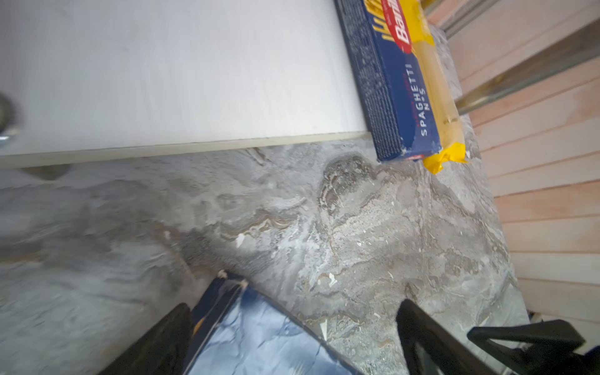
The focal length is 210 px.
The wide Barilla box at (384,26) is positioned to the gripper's right.
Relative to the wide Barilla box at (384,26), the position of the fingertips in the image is lower.
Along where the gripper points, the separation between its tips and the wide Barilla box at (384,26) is 8 in.
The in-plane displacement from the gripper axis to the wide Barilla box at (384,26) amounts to 4 in right and 5 in up.
